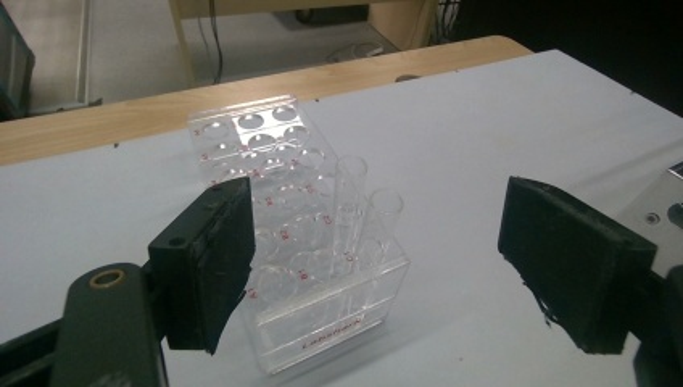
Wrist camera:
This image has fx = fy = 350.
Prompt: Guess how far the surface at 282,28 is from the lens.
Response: approx. 210.0 centimeters

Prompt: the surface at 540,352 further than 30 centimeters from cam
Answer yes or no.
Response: no

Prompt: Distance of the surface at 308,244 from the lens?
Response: approx. 17.6 centimeters

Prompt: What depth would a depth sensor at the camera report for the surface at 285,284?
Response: approx. 16.0 centimeters

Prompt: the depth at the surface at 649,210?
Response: approx. 24.8 centimeters

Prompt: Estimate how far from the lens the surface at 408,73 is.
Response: approx. 48.6 centimeters

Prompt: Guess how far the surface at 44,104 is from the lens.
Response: approx. 142.3 centimeters

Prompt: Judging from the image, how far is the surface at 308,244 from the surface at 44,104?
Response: approx. 177.6 centimeters

